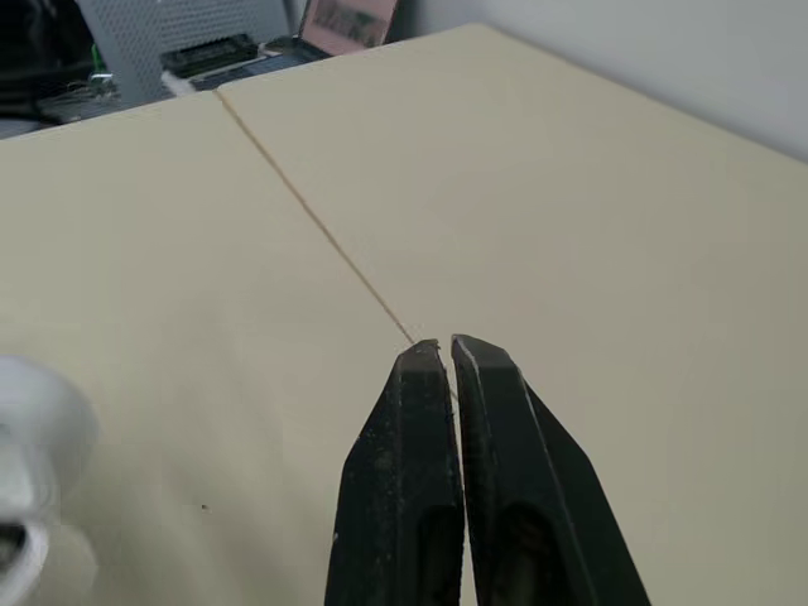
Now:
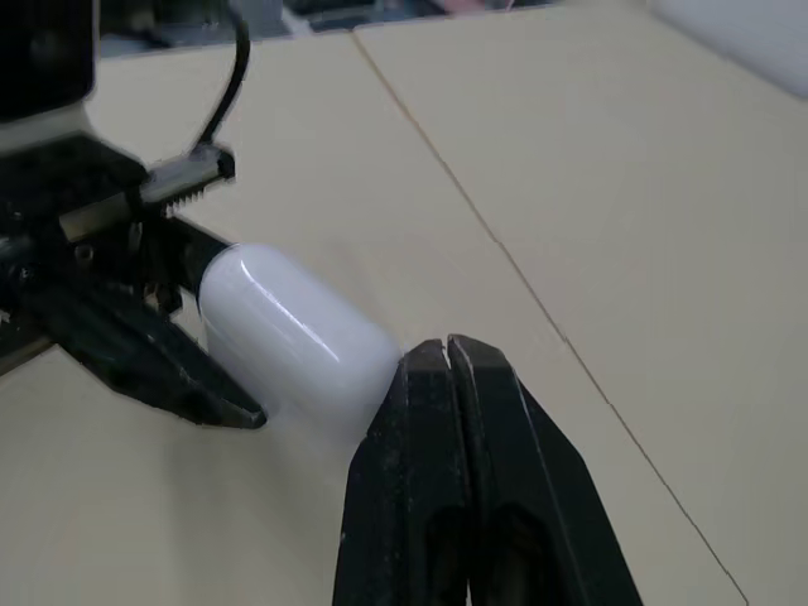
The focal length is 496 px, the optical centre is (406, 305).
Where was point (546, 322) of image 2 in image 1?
hidden
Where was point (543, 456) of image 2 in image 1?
on the gripper
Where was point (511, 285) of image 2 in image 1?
[380, 338]
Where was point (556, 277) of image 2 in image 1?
[425, 320]
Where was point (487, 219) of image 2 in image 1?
[353, 273]
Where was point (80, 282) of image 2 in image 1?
out of view
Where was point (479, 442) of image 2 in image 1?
on the gripper
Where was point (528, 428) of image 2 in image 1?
on the gripper
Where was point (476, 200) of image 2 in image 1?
[341, 255]
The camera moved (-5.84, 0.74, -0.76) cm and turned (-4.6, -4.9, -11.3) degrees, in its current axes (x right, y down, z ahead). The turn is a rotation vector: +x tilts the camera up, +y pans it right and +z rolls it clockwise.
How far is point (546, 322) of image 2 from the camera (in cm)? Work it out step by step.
Same point in image 1: hidden, so can't triangulate
Estimated depth: about 29.9 cm
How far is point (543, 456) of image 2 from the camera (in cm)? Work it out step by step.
Same point in image 1: it moves with the camera, so can't triangulate
Estimated depth: about 6.4 cm
